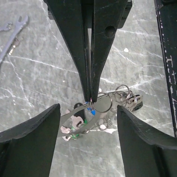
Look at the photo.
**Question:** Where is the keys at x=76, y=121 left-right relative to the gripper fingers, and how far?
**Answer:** 3.1 centimeters left

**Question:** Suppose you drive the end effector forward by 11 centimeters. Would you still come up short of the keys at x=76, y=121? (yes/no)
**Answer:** no

